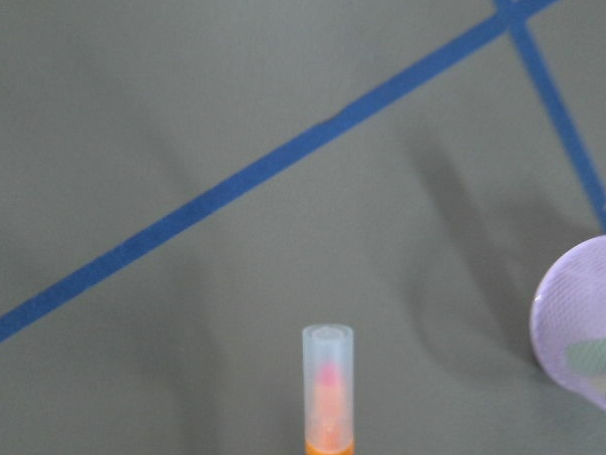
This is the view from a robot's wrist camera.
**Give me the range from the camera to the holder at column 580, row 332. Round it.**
Roughly 21 cm

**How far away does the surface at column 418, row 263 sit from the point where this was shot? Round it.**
Roughly 23 cm

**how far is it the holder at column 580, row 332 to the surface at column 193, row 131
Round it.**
Roughly 20 cm

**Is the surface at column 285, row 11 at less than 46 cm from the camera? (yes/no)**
Yes

